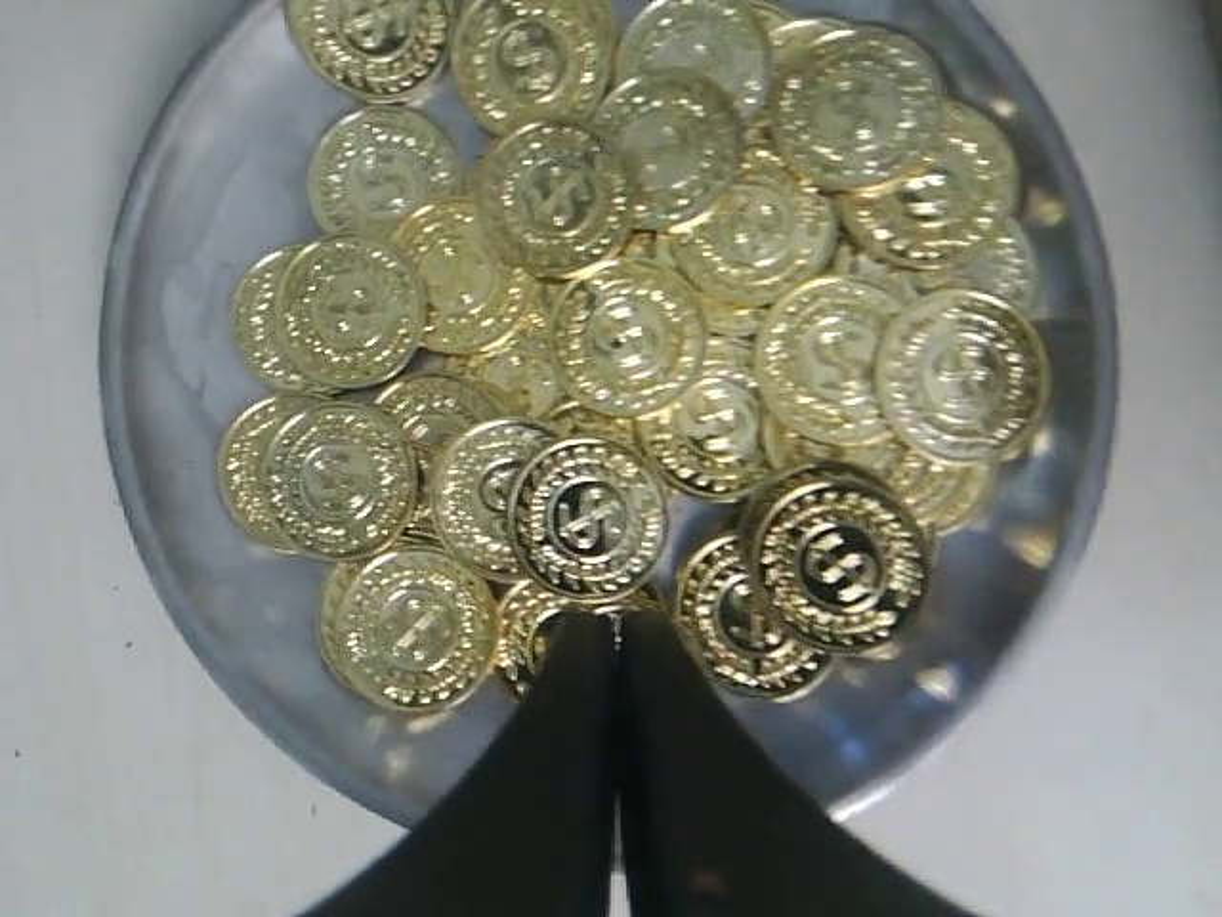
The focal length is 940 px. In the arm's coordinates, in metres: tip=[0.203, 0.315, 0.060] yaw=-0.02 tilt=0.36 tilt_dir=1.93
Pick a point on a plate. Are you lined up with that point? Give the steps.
Plate: pixel (182, 182)
Where the gripper would land: (657, 580)
Offset right in the image ≈ -0.104 m
Offset up in the image ≈ 0.081 m
Image right, in the arm's axes = (cos(yaw), sin(yaw)) = (cos(-0.02), sin(-0.02)) = (1.000, -0.020)
Image up, in the arm's axes = (-sin(yaw), cos(yaw)) = (0.020, 1.000)
Move = offset right × image right + offset up × image up = -0.104 × (1.000, -0.020) + 0.081 × (0.020, 1.000) = (-0.102, 0.083) m
New position = tip + move = (0.203, 0.315) + (-0.102, 0.083) = (0.101, 0.398) m
Distance to move = √((-0.102)² + 0.083²) = 0.132 m
Lined up (within 0.02 m)? 0.132 ≥ 0.02, so no
